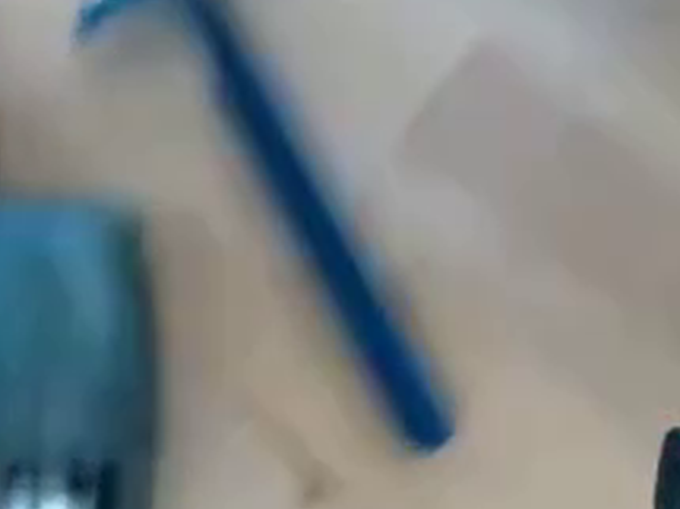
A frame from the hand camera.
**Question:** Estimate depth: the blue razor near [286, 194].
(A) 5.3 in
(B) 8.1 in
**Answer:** (B) 8.1 in

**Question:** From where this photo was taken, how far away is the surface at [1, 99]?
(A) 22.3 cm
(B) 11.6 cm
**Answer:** (A) 22.3 cm

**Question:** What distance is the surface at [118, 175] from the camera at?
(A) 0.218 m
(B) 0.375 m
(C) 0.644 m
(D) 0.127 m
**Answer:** (A) 0.218 m

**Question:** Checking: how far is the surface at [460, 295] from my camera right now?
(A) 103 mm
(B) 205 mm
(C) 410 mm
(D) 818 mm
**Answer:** (B) 205 mm

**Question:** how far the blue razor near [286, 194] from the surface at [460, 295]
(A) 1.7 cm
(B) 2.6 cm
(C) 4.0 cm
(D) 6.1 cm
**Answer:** (C) 4.0 cm

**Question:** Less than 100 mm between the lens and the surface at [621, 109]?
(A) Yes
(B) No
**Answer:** (B) No

